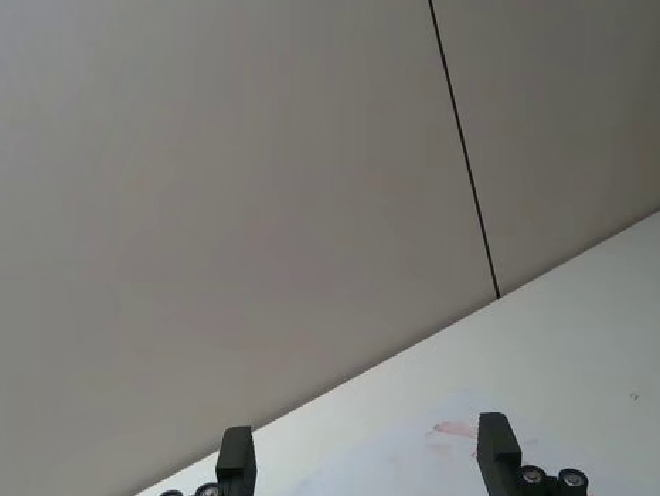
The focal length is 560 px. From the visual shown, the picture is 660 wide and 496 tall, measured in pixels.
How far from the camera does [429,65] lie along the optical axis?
521mm

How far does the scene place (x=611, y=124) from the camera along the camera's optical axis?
64.3 cm

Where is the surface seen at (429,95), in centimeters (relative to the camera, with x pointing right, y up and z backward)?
(9.4, 14.3, -52.5)

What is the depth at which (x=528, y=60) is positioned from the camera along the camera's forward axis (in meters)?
0.58

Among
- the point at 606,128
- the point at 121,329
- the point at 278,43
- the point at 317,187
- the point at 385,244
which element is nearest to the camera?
the point at 121,329

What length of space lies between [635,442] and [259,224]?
1.019ft

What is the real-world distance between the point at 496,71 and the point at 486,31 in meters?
0.04

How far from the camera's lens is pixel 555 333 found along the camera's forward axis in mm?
493

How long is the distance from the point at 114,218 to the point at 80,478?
19.6 centimetres

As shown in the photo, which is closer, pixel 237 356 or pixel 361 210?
pixel 237 356

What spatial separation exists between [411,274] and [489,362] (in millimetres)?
111

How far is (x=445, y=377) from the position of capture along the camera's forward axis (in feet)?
1.55

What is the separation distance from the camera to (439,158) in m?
0.54

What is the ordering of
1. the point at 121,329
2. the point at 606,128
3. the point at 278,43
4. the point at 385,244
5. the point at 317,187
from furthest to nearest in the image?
the point at 606,128, the point at 385,244, the point at 317,187, the point at 278,43, the point at 121,329

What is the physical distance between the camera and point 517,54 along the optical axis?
0.57m

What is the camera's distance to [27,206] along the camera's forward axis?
0.38 m

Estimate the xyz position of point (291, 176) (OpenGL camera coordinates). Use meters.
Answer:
(-0.033, 0.060, -0.470)

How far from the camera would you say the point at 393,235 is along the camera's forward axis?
1.714ft

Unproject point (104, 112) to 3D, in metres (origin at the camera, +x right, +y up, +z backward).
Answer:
(-0.161, 0.096, -0.398)

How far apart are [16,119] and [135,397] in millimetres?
217

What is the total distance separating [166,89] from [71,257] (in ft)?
0.46

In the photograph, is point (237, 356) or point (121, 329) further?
point (237, 356)
